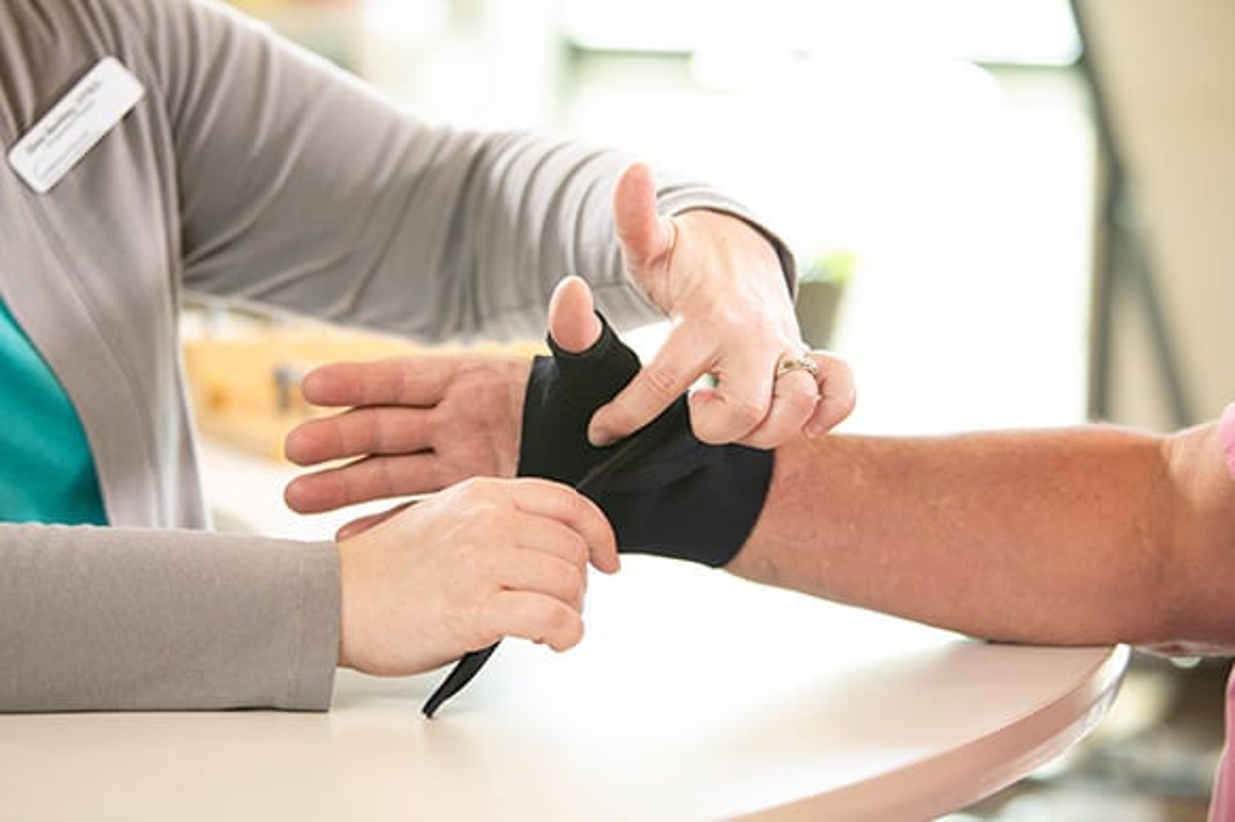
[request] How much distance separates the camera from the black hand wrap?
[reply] Close to 120 cm.
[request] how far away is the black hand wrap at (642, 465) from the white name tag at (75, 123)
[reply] The distance is about 36 cm.
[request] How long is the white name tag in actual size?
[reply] around 8 cm
